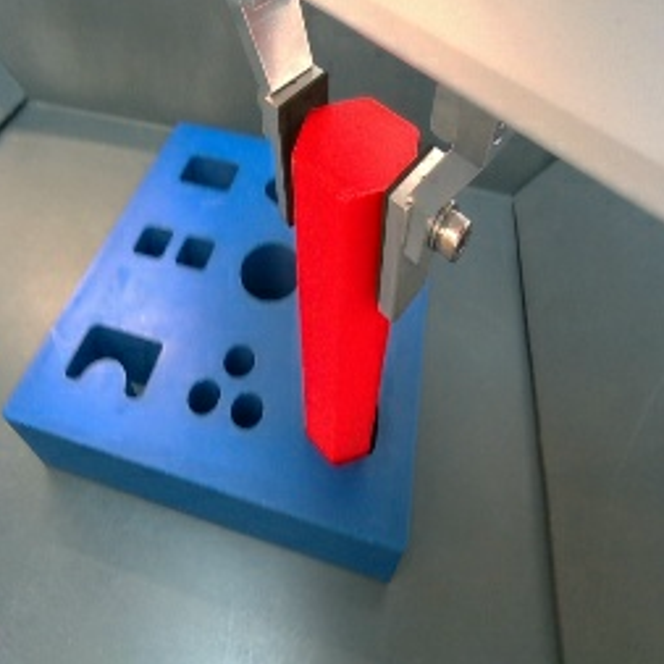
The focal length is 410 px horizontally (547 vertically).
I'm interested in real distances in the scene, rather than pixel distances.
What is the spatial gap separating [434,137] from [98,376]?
327 millimetres

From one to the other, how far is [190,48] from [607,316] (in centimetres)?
39.7

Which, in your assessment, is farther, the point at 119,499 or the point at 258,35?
the point at 119,499

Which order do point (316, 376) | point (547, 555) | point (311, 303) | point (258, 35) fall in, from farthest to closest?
point (547, 555) → point (316, 376) → point (311, 303) → point (258, 35)

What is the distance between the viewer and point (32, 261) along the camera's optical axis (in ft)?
1.123

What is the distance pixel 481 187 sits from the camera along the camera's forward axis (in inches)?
16.40

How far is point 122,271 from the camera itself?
275 millimetres

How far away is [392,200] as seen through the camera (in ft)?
0.363

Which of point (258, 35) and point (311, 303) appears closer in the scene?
point (258, 35)

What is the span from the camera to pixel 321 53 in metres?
0.374

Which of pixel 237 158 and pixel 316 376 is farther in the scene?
pixel 237 158

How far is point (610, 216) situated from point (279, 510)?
0.290m

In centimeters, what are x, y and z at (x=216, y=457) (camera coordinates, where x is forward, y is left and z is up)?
(21.8, 6.2, -5.1)

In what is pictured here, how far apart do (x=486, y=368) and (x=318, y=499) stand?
0.170m

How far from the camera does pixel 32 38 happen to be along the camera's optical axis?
0.414 m

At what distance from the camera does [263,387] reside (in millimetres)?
239

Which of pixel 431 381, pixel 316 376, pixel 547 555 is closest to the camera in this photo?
pixel 316 376

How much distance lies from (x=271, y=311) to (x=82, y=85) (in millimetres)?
344

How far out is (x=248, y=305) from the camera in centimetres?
26.7

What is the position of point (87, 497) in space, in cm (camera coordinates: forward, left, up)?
(25.3, 15.3, -7.8)

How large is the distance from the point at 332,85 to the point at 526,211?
0.204m

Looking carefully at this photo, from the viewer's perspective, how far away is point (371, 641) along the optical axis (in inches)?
8.88

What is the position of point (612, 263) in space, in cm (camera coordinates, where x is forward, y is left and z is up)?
(29.1, -20.0, 3.6)
